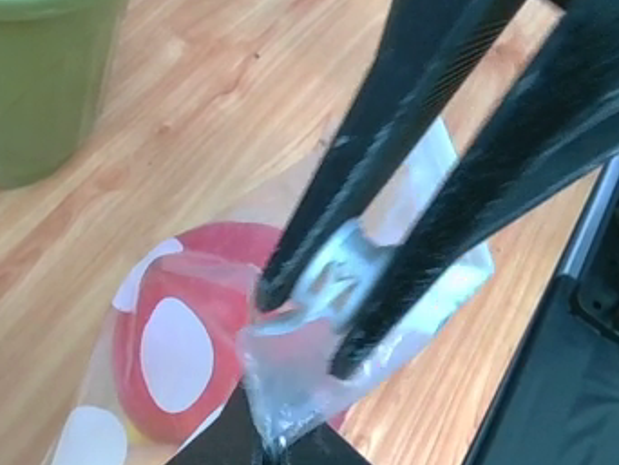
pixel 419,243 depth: 9 centimetres.
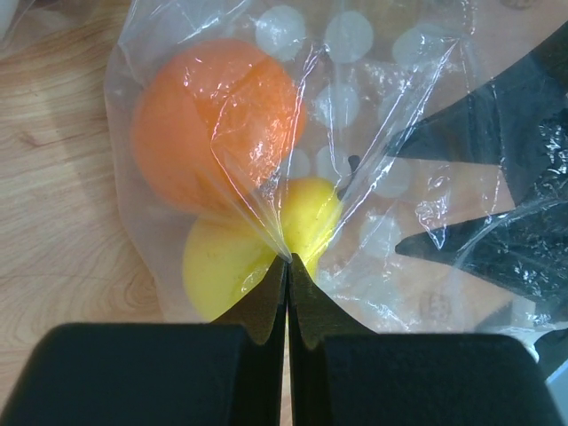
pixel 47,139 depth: 17 centimetres.
